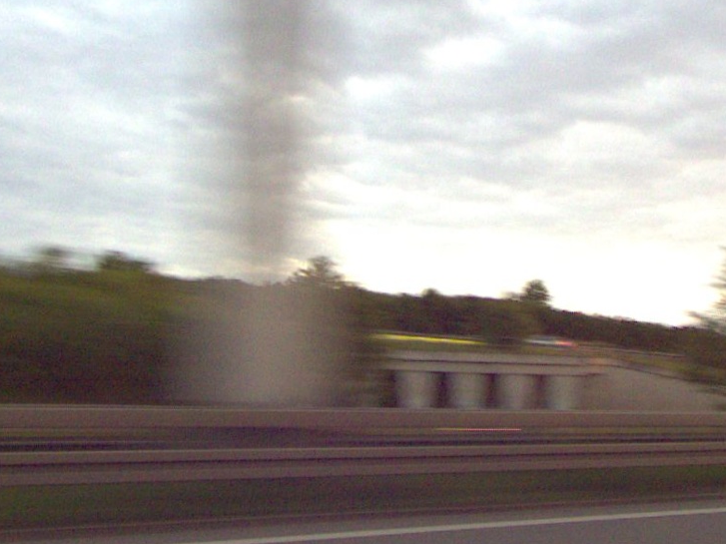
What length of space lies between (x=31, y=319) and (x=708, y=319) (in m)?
36.1

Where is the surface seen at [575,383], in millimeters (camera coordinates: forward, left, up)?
(64821, -14176, -7122)

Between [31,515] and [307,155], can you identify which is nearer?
[31,515]

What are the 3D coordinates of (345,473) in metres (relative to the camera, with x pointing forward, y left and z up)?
(10.90, 0.21, -2.18)

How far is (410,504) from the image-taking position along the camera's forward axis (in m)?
11.3

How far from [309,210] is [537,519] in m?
4.76

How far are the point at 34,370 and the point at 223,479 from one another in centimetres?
2915

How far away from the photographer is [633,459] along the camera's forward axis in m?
13.2

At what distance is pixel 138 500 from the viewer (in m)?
10.0

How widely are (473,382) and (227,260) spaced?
169 ft

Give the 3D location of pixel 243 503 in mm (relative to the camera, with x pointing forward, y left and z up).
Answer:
(10507, 1300, -2416)

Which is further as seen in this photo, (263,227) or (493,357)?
(493,357)

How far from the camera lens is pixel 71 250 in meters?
50.6

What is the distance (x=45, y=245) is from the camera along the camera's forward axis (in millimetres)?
50292

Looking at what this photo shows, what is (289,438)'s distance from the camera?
12.0 m

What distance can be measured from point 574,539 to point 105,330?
32616 mm

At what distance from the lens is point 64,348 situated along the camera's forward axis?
3890 centimetres

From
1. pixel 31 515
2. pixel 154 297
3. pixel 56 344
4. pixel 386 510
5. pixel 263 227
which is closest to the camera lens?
pixel 31 515

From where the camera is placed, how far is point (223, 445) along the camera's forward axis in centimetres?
1160

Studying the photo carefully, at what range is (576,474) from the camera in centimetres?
1379

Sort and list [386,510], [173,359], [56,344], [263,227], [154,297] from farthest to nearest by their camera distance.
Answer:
[154,297] → [173,359] → [56,344] → [263,227] → [386,510]

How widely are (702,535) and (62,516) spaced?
6.56 m

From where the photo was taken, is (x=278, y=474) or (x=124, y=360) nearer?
(x=278, y=474)
